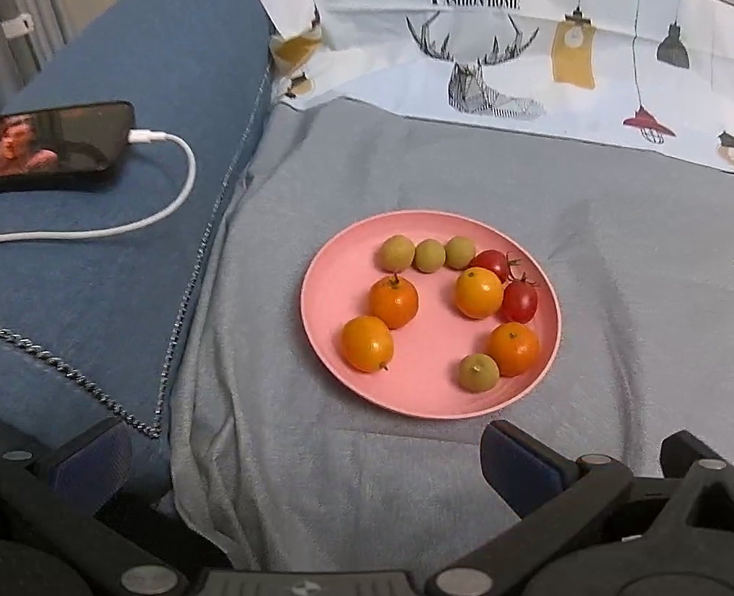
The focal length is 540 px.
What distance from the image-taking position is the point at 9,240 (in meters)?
0.244

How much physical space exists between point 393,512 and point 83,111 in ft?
1.084

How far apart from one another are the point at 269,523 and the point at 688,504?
27.5cm

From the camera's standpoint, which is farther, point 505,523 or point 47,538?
point 505,523

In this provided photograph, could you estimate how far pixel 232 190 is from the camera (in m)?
0.481

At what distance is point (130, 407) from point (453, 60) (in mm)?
595

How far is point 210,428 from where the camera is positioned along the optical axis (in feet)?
1.088

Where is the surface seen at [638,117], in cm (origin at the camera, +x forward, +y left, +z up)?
(62.3, -36.9, 23.7)

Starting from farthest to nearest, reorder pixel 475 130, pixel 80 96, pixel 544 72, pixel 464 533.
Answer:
pixel 544 72
pixel 475 130
pixel 80 96
pixel 464 533

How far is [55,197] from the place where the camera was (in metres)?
0.272

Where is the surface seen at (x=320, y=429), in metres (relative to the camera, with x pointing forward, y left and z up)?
(0.351, 0.030, -0.088)

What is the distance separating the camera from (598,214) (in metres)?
0.509

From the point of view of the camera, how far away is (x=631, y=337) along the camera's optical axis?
40.7 cm

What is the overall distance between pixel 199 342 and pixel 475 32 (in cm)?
55.1

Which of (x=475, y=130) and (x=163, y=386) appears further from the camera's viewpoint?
(x=475, y=130)

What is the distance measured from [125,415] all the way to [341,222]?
268mm

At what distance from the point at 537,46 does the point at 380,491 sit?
0.617m

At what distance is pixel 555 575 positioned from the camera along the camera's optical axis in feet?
0.200

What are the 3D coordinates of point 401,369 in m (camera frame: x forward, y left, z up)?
(0.382, -0.025, -0.051)

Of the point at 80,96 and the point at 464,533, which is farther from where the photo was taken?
the point at 80,96

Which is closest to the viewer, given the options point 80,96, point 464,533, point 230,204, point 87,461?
point 87,461

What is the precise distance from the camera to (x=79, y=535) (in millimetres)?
64

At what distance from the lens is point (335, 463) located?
33.6cm
